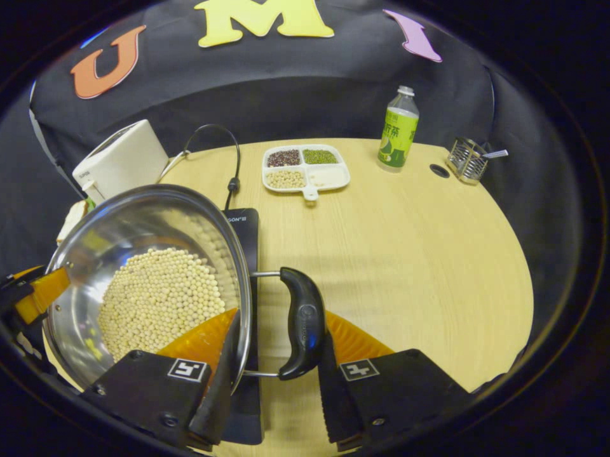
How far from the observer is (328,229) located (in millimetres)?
299

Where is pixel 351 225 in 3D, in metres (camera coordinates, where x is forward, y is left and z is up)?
(0.305, -0.071, 0.005)

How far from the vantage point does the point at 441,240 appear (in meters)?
0.289

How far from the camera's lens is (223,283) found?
173mm

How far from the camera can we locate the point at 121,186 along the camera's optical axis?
0.246 meters

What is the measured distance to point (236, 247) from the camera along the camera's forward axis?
12.8 centimetres

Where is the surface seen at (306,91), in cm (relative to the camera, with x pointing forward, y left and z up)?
(43.5, -2.3, 42.0)

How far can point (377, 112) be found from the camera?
51.2 cm

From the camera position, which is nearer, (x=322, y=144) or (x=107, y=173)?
(x=107, y=173)

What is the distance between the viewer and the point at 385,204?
336mm

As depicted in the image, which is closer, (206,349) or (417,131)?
(206,349)

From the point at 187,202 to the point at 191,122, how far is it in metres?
0.449

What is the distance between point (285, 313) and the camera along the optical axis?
214 millimetres

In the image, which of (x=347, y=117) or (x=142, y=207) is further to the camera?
(x=347, y=117)

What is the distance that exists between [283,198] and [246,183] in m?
0.087

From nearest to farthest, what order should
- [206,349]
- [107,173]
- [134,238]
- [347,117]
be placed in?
[206,349], [134,238], [107,173], [347,117]

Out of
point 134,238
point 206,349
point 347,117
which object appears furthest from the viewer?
point 347,117

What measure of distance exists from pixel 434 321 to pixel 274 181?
35.4 cm

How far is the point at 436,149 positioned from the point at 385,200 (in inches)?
15.63

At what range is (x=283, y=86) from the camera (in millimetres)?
412

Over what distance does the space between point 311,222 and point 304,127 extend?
1.288 feet

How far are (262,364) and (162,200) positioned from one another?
22.8 cm

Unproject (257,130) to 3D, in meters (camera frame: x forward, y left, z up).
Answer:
(0.510, 0.126, 0.321)
